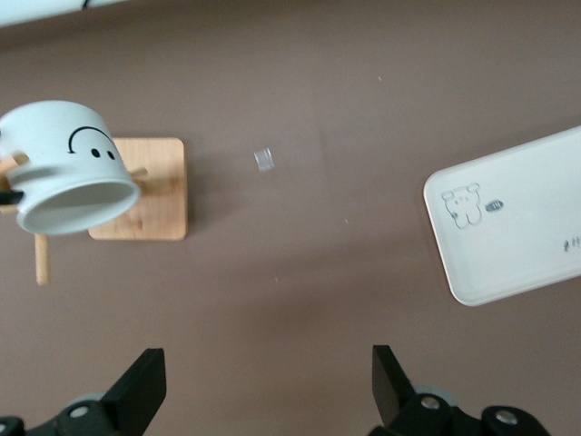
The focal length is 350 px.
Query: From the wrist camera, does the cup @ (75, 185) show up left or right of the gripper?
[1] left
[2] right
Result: [1]
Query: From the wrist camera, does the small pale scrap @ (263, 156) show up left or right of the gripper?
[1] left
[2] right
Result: [1]
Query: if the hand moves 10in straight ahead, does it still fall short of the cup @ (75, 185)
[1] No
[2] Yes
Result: [1]
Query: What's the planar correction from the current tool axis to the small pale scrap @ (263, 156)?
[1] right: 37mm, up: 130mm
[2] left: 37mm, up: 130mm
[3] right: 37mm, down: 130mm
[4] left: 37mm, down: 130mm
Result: [2]
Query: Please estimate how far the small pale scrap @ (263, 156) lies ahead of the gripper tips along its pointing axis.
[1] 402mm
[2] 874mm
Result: [1]
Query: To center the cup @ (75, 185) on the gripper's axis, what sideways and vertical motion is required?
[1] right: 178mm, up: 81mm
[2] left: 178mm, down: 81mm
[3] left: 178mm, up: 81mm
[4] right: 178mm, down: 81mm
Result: [3]
